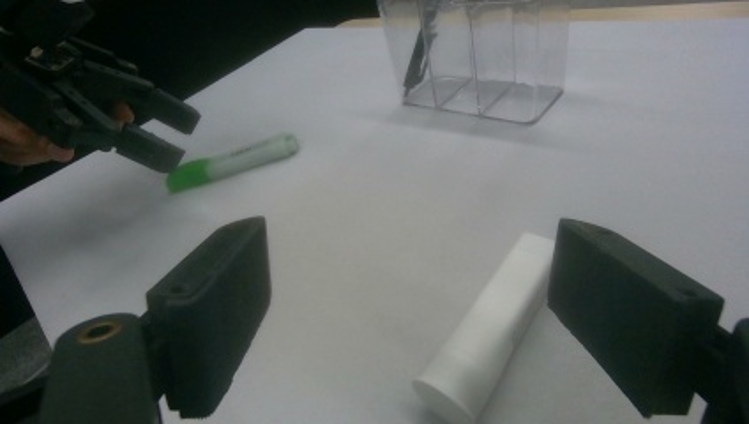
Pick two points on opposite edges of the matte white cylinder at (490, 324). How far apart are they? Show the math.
Actual size ≈ 2.1 cm
Endpoints: (471, 310), (516, 343)
Apparent size = √((516 − 471)² + (343 − 310)²) = 56 px
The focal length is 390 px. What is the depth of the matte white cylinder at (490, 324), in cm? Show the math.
Distance from the camera = focal length × actual size / apparent size = 390 × 2.1 / 56 = 14.6 cm
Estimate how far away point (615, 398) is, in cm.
14.1
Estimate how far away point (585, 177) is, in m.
0.228
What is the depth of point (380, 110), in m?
0.358
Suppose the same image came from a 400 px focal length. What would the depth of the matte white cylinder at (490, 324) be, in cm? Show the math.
Distance from the camera = focal length × actual size / apparent size = 400 × 2.1 / 56 = 15.0 cm
